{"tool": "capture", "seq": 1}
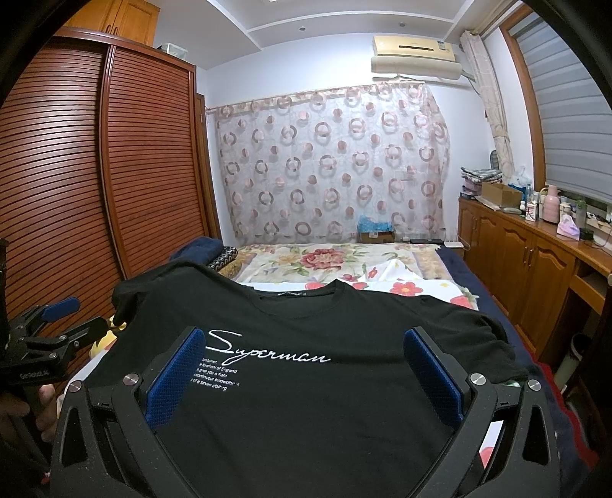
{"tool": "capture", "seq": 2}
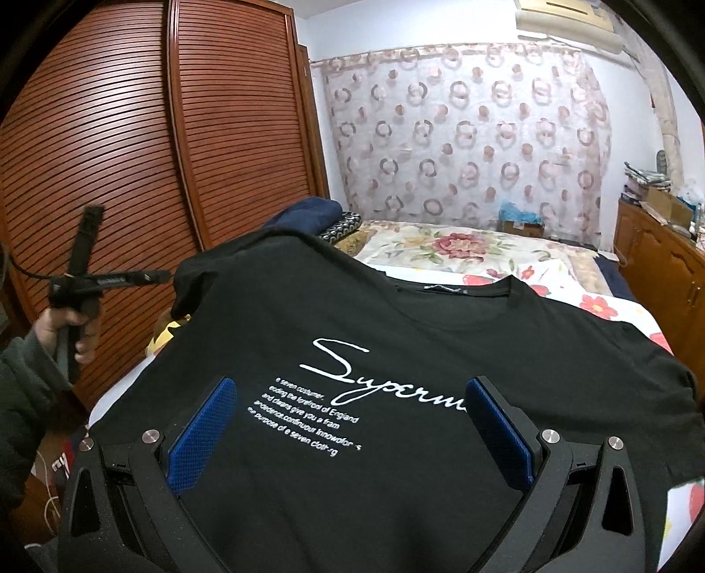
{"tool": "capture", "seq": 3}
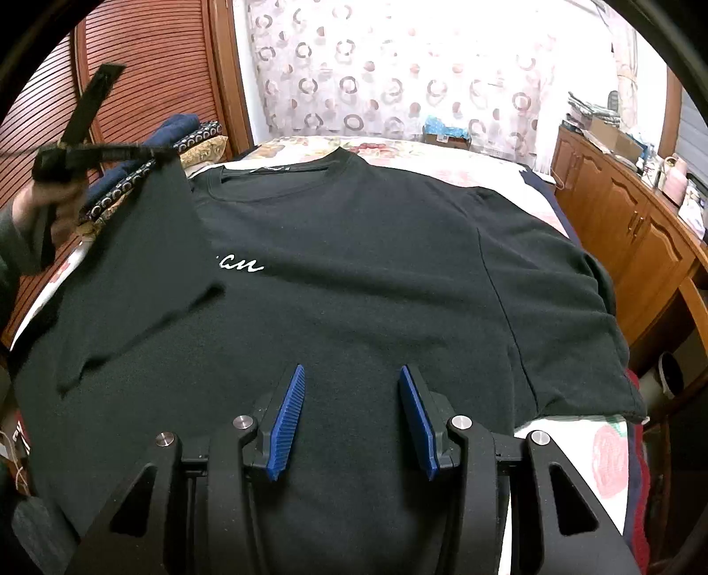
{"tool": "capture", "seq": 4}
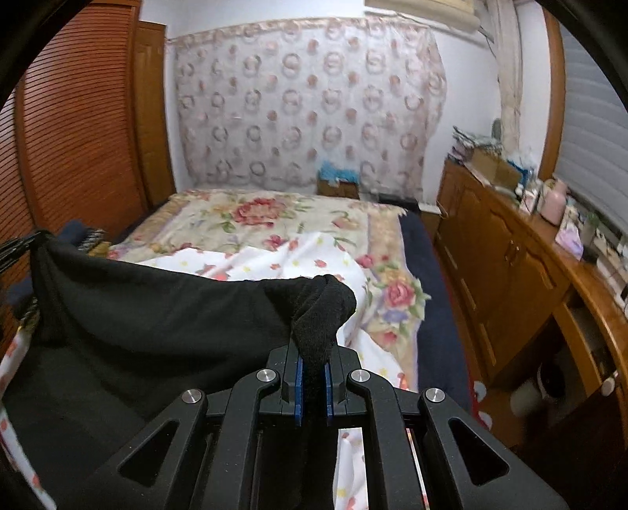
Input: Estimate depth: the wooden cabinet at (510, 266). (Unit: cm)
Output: about 89.6 centimeters
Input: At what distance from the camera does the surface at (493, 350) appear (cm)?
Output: about 94.0 centimeters
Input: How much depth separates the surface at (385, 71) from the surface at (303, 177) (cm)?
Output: about 62.2 centimeters
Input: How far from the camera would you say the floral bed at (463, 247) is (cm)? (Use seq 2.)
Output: about 110.8 centimeters
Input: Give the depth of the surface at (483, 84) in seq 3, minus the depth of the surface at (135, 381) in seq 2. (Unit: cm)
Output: 97.2 centimeters
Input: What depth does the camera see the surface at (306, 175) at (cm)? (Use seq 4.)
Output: about 188.6 centimeters
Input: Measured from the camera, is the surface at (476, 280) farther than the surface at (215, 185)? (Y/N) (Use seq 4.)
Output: N
